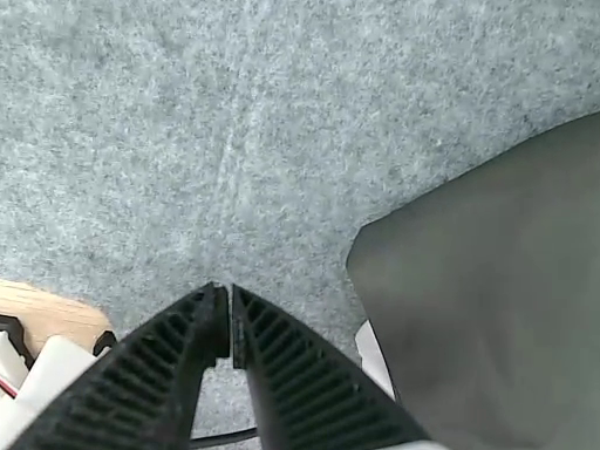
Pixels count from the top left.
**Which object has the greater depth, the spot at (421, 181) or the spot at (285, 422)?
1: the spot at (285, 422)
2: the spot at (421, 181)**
2

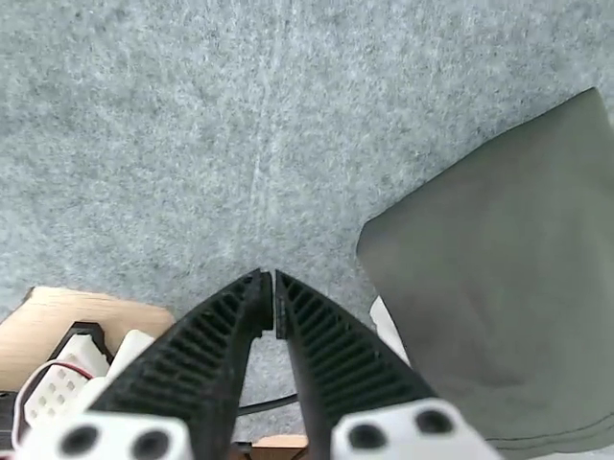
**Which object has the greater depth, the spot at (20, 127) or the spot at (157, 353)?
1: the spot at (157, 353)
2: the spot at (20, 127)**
2

